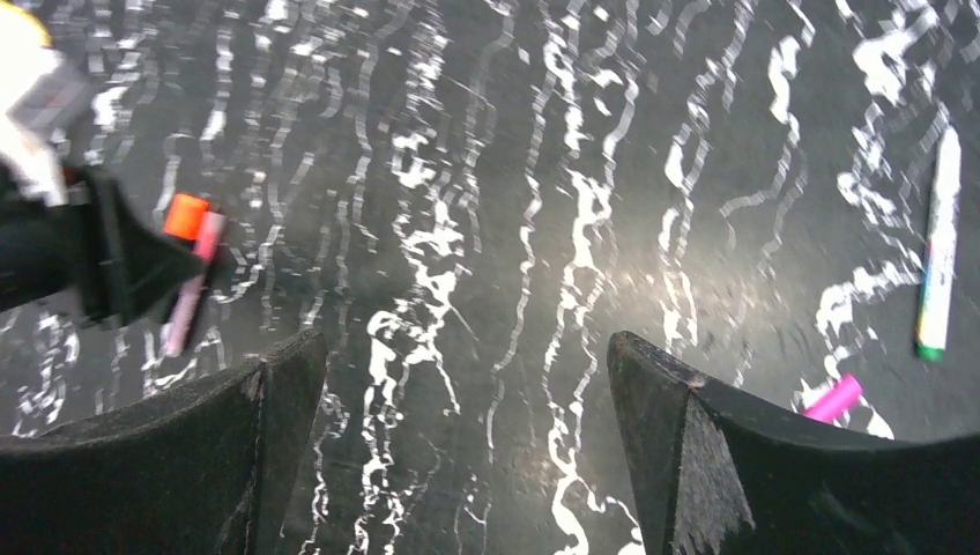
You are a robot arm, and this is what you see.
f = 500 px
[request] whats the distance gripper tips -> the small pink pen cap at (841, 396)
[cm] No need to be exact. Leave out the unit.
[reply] 25
